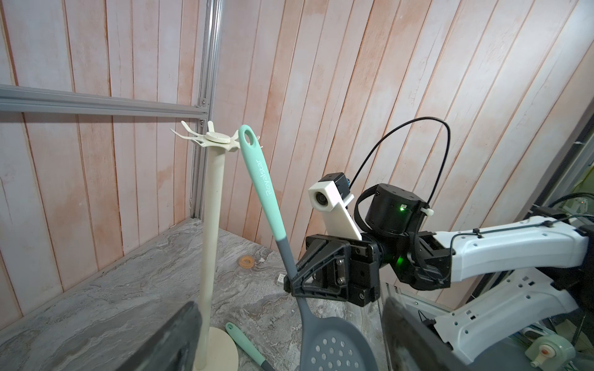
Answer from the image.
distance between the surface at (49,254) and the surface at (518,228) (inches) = 33
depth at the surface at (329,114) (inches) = 26
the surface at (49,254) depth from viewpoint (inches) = 16
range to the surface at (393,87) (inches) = 23
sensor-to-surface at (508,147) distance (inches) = 22
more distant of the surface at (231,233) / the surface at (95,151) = surface at (231,233)
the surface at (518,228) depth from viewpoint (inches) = 13
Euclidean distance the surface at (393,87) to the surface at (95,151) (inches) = 30
